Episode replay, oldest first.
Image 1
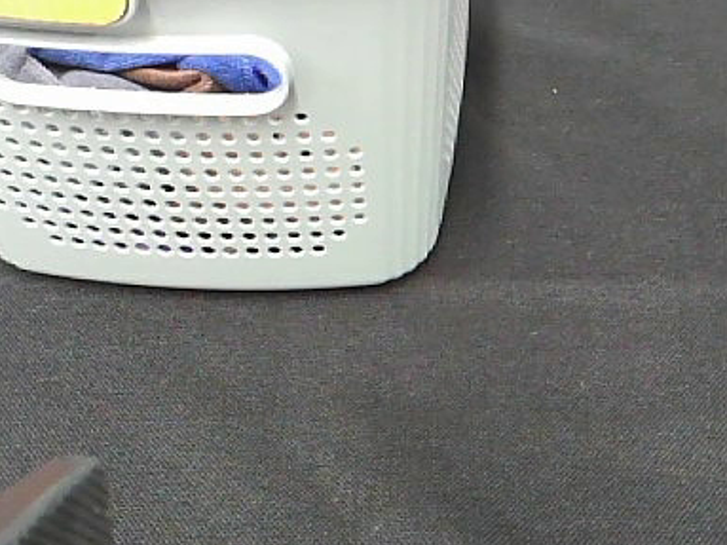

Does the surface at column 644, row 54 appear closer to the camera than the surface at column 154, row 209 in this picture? no
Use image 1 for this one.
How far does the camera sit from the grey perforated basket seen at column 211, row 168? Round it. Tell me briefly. 16 inches or so.
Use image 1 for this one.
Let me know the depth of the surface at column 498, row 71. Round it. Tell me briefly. 23 inches.
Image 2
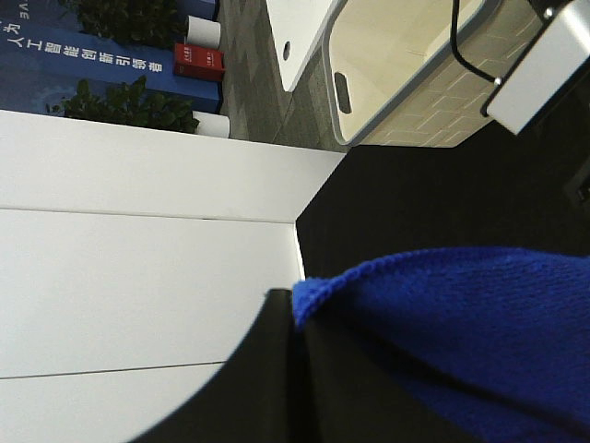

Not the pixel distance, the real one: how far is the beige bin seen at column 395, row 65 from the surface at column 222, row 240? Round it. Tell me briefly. 26 inches
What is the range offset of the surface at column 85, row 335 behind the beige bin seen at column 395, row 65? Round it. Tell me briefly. Around 5 inches deeper.
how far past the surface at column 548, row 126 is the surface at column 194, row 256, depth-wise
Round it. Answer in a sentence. That's about 23 inches.
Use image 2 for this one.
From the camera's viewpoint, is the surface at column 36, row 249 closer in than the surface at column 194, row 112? yes
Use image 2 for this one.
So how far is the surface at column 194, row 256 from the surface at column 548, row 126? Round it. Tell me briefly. Approximately 35 inches.
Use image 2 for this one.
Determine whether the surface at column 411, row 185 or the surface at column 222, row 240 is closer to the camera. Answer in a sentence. The surface at column 411, row 185 is closer to the camera.
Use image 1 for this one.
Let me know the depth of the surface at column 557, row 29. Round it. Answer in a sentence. It's roughly 24 inches from the lens.
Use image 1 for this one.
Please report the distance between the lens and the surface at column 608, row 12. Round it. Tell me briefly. 25 inches, roughly.
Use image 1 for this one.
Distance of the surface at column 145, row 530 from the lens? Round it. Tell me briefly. 16 inches.
